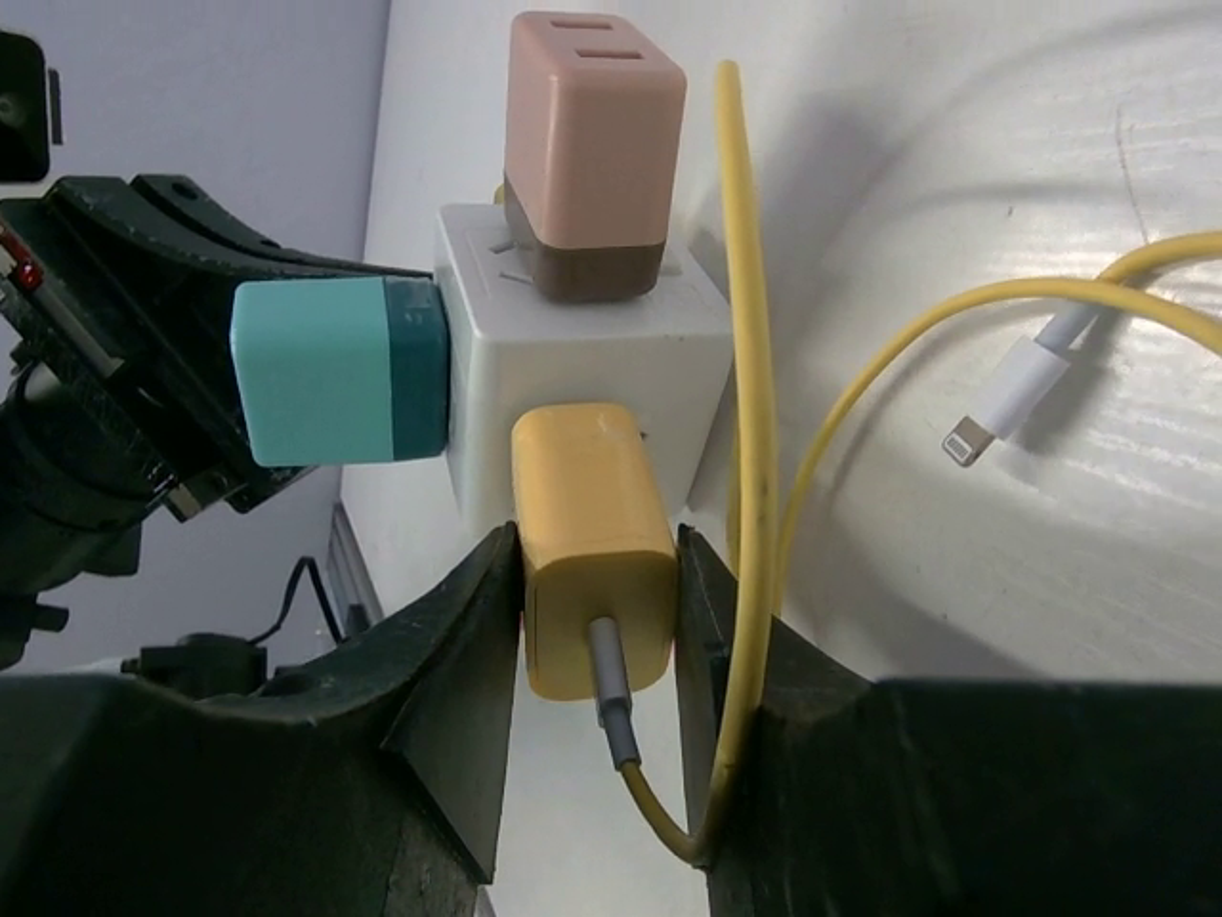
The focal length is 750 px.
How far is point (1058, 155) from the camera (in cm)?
11.5
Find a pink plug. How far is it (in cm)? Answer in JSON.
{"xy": [592, 155], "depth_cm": 14.1}
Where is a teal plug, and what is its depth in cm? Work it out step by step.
Position in the image: (340, 373)
Opposite edges: (235, 375), (446, 366)
Size in the image = √((446 − 235)² + (375 − 366)²) = 211 px
Real size ≈ 4.6 cm
Depth = focal length × real size ÷ size in the image = 750 × 4.6 ÷ 211 = 16.4 cm
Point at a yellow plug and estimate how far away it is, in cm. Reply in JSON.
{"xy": [596, 566], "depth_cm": 12.6}
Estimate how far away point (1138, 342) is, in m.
0.103
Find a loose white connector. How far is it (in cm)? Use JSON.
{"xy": [974, 436], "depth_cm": 12.4}
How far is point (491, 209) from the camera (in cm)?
18.8
